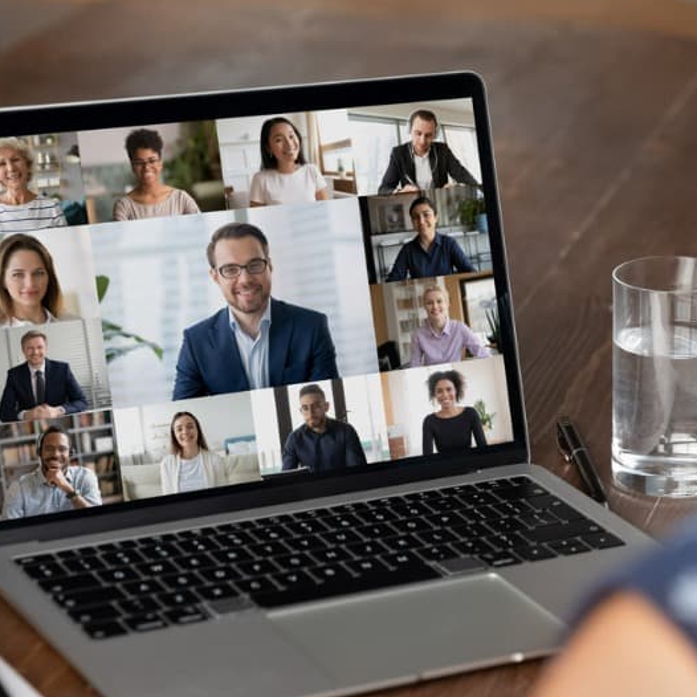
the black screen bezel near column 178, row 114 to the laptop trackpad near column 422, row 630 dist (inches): 11
